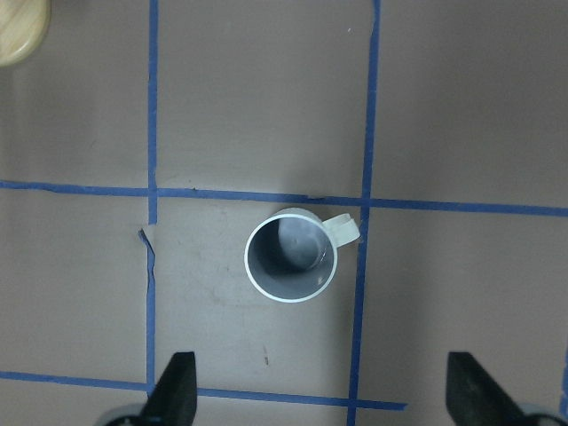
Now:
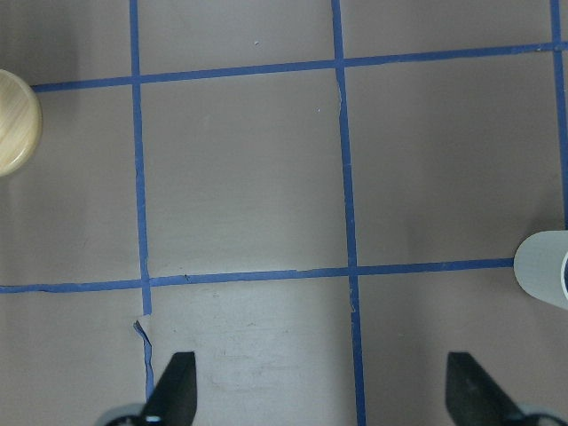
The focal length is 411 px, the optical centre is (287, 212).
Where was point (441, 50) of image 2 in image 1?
out of view
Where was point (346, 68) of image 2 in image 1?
out of view
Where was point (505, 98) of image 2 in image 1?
out of view
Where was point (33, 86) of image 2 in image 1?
out of view
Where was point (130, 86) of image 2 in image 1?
out of view
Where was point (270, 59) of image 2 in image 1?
out of view
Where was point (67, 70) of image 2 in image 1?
out of view
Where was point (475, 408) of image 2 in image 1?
on the gripper
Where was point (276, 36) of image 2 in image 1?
out of view
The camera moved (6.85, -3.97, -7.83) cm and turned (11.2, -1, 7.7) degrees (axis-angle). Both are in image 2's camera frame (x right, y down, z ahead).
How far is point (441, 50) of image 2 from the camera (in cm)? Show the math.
Match in image 1: out of view, so can't triangulate
Estimated depth: about 46.6 cm
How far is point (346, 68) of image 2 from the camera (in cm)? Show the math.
Match in image 1: out of view, so can't triangulate
Estimated depth: about 47.1 cm
